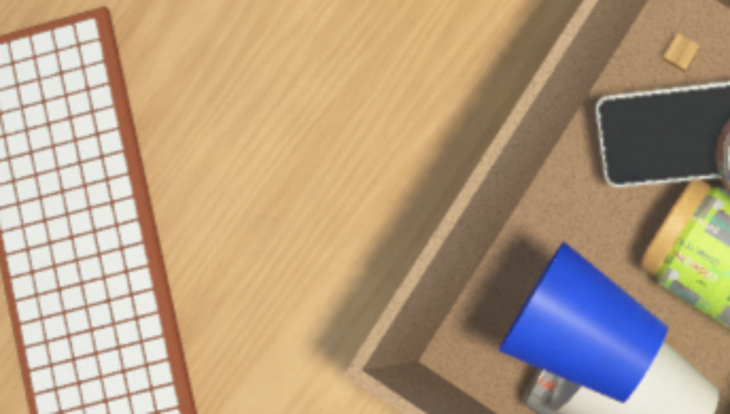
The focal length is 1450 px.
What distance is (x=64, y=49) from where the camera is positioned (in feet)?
3.96

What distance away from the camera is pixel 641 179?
3.465 feet

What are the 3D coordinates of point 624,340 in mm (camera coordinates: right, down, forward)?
(164, 85, 909)

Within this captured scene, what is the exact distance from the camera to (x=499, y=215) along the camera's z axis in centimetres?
107.7

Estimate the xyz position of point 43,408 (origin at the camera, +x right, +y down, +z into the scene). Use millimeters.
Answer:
(-252, 159, 1182)

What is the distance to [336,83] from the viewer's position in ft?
3.85

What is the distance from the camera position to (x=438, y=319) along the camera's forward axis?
110.4cm

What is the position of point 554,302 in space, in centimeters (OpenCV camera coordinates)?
(11.9, 6.0, 90.6)

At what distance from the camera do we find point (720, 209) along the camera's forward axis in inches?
40.29

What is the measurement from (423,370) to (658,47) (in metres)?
0.31

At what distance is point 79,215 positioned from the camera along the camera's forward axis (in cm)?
118.9

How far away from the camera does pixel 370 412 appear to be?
45.12 inches

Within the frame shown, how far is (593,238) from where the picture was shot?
3.665 ft
